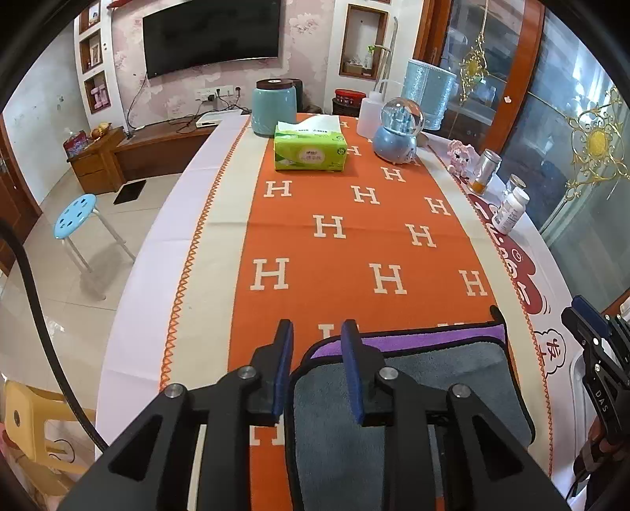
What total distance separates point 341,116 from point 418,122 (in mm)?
317

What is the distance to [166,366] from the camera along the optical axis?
0.697ft

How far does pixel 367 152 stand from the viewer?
515mm

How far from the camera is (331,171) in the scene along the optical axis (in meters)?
0.446

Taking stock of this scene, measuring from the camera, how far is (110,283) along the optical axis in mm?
1049

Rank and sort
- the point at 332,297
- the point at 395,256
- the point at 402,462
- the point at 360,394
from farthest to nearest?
the point at 395,256
the point at 332,297
the point at 360,394
the point at 402,462

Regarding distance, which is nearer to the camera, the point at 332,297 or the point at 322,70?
the point at 332,297

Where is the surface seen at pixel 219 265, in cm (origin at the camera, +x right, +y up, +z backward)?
(-12.2, 0.1, -29.7)

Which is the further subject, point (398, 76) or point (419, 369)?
point (398, 76)

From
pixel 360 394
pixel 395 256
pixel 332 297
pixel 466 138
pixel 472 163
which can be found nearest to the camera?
pixel 360 394

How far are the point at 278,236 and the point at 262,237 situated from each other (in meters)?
0.023

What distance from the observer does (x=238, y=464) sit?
41 millimetres

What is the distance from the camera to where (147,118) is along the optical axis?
1.514 m

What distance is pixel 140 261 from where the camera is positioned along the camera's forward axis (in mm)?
290

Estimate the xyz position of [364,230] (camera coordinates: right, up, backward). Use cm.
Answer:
(7.5, 5.3, -35.4)

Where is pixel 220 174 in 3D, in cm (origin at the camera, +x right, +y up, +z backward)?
(-17.8, 17.5, -41.7)

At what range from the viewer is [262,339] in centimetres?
24.6

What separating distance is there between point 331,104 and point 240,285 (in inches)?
73.62

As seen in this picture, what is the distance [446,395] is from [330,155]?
0.427 metres

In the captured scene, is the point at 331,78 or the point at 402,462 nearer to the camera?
the point at 402,462

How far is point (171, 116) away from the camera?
1572 mm

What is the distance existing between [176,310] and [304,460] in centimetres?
21.6

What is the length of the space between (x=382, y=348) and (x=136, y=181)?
229.9 cm
